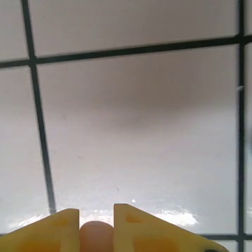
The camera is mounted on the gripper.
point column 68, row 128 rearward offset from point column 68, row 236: 7cm.
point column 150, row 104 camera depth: 14cm.
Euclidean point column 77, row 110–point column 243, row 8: 9cm.
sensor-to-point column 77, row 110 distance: 14cm.
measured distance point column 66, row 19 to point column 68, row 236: 10cm.
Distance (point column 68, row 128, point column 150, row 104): 4cm.
